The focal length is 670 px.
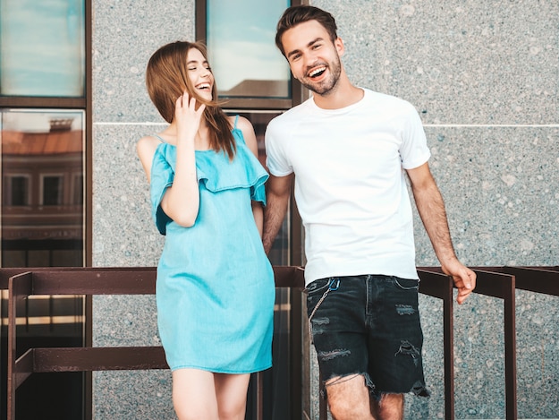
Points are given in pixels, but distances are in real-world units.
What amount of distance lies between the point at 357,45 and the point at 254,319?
2.24 meters

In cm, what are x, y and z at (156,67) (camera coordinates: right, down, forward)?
(-47, -55, 258)

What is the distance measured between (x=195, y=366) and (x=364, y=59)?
2.42m

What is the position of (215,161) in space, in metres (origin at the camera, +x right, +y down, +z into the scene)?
(-0.24, -0.18, 2.53)

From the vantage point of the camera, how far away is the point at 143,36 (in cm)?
412

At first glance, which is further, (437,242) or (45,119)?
(45,119)

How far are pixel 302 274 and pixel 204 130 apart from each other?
769 mm

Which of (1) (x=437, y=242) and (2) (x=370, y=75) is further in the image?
(2) (x=370, y=75)

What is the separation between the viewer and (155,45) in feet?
13.5

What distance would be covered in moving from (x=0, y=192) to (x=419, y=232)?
259cm

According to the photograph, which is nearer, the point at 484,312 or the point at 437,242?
the point at 437,242

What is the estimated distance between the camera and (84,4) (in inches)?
166

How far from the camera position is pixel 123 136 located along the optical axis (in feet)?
13.4

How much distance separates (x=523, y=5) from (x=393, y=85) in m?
0.99

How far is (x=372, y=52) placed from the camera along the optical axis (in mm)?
4113

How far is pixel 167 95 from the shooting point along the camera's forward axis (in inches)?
101

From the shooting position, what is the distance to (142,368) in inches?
119

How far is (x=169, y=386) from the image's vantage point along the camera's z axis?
163 inches

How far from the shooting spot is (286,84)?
4394 millimetres

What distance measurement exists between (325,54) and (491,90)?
1.92m

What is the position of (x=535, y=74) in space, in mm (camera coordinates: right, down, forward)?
(1606, -848, 4222)
